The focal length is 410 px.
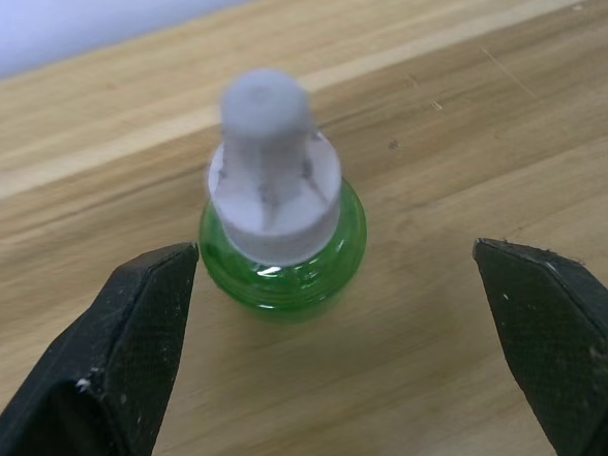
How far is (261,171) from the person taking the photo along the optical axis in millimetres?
72

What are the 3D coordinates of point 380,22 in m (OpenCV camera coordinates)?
(0.034, -0.093, 0.180)

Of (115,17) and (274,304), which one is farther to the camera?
(115,17)

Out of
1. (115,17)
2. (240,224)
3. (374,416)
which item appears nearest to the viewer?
(240,224)

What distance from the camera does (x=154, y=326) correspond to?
73 millimetres

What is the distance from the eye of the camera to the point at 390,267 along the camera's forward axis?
0.13m

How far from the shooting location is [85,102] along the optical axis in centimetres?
17.0

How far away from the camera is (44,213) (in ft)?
0.49

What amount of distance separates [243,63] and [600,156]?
0.14 metres

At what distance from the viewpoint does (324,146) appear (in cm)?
7.7

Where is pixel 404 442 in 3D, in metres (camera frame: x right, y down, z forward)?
(0.028, 0.059, 0.112)

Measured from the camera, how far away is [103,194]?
151mm

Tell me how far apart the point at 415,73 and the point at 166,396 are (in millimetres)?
149

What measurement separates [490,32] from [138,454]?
0.19 meters

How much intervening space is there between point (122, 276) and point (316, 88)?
0.397 ft

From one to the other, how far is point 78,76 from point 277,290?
146mm

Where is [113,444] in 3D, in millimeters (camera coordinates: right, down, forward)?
(-29, 33, 62)

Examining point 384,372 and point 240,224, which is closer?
point 240,224

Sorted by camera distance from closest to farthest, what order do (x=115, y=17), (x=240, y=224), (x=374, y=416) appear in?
1. (x=240, y=224)
2. (x=374, y=416)
3. (x=115, y=17)

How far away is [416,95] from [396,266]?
0.07 m

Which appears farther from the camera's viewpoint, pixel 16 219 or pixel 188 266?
pixel 16 219

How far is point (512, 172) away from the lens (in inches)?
5.69

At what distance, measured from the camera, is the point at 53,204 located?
150mm
